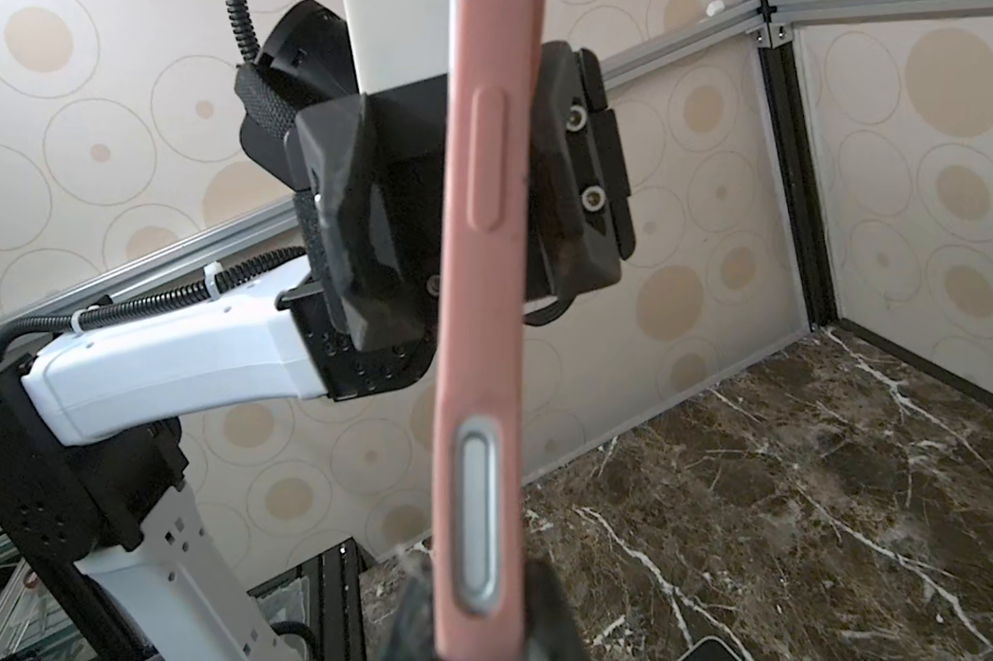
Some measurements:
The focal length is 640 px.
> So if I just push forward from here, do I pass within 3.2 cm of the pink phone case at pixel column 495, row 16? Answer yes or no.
no
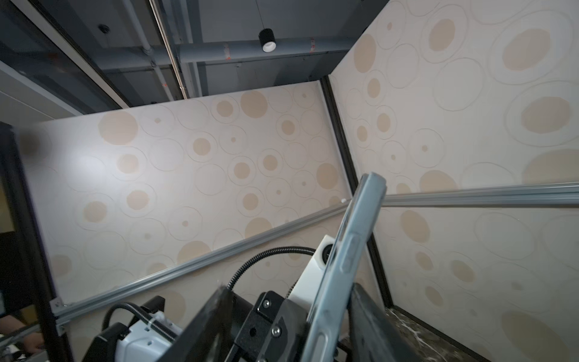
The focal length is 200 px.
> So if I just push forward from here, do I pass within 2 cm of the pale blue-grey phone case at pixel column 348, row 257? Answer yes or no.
no
